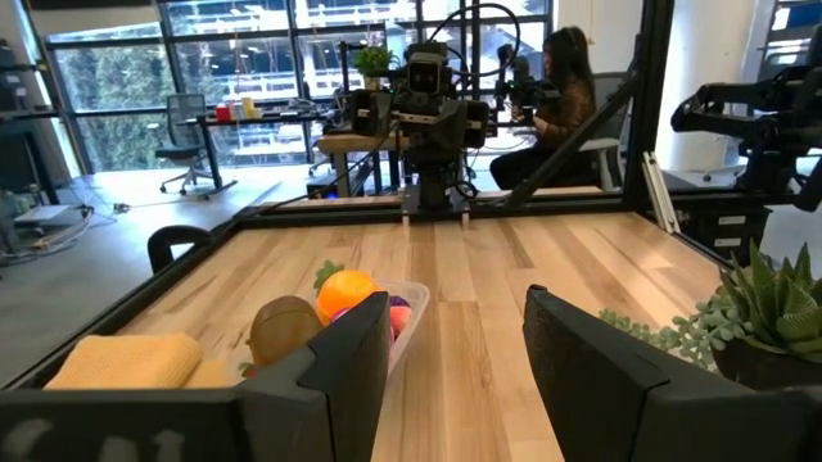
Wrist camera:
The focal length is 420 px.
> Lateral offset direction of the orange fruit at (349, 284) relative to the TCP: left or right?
Left
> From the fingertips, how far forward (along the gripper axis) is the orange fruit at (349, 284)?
9in
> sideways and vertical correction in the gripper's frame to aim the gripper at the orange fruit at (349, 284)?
3in to the left; 4in down
